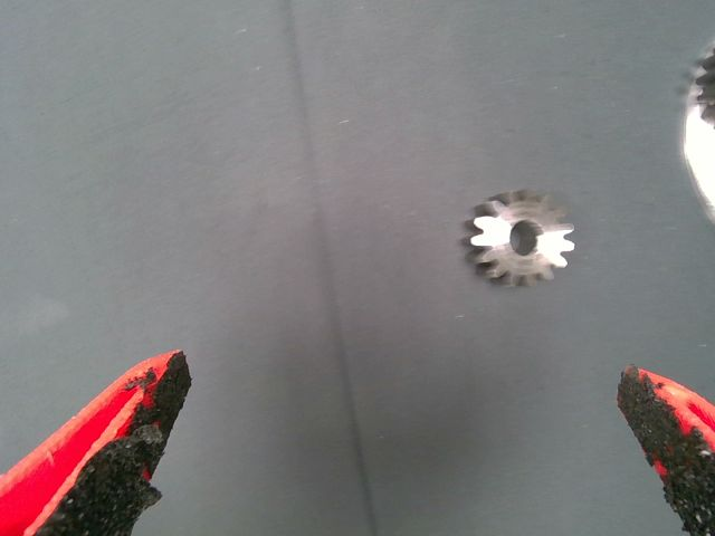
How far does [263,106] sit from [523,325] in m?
0.165

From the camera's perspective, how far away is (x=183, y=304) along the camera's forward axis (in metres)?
0.209

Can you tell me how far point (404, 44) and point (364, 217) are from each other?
84 mm

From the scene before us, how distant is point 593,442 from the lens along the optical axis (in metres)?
0.225

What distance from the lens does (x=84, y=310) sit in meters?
0.206

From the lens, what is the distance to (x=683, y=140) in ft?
0.701

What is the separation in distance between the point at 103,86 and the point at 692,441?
24.6 centimetres

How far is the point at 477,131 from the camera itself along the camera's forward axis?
8.25 inches

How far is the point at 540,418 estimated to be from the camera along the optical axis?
222mm

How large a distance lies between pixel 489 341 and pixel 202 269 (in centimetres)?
14.4

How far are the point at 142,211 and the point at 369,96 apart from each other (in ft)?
0.394

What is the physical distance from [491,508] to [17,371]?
244 mm

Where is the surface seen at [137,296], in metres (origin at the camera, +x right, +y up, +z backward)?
(-0.108, -0.011, -0.207)

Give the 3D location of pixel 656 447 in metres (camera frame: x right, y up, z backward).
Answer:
(0.057, -0.034, -0.085)

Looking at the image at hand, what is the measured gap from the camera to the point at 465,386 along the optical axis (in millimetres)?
219

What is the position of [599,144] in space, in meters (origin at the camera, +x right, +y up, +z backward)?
(0.115, 0.064, -0.213)

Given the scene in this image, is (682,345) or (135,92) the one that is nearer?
(135,92)

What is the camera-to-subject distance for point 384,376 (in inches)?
8.49

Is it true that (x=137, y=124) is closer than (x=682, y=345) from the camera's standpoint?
Yes

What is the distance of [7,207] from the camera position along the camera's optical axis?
7.91 inches
